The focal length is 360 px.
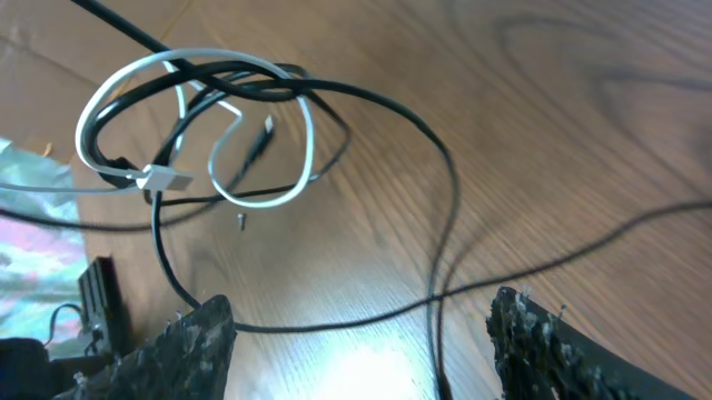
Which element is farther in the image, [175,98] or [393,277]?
[175,98]

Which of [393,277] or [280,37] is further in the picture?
[280,37]

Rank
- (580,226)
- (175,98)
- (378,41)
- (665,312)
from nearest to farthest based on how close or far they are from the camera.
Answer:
(665,312)
(580,226)
(378,41)
(175,98)

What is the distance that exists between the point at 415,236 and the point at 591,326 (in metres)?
0.158

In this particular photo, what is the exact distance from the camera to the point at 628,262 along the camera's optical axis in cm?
26.7

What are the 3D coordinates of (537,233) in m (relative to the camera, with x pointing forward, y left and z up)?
(0.303, -0.156, -0.030)

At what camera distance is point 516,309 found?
0.278 ft

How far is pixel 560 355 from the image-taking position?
67 millimetres

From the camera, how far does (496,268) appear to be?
311mm

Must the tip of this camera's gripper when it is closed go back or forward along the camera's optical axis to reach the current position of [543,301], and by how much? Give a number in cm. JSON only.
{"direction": "forward", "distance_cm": 19.2}

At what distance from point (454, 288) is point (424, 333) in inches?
1.95

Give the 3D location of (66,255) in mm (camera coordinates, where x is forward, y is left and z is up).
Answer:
(1011, 810, -161)

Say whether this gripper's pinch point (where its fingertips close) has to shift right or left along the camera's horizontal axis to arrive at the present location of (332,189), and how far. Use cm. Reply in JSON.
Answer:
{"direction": "left", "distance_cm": 2.4}

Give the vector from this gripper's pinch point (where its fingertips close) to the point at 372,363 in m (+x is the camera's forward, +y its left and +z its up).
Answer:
(0.246, -0.019, -0.122)

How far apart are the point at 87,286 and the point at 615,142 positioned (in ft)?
2.440

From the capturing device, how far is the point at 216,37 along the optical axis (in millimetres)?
655

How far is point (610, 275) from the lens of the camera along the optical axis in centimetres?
27.0

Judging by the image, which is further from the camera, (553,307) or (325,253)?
(325,253)

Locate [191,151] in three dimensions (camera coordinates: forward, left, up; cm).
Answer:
(58.8, 26.2, 7.6)

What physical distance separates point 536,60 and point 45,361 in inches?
25.11

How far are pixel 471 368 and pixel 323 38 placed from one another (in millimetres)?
445

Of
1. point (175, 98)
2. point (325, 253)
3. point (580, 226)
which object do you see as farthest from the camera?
point (175, 98)

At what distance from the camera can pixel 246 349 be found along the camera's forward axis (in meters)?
0.420

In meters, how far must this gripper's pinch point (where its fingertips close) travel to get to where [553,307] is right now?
0.251

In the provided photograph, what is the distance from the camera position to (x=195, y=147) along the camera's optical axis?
1.927 ft

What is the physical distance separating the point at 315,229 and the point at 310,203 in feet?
0.110

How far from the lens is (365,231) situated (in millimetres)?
386
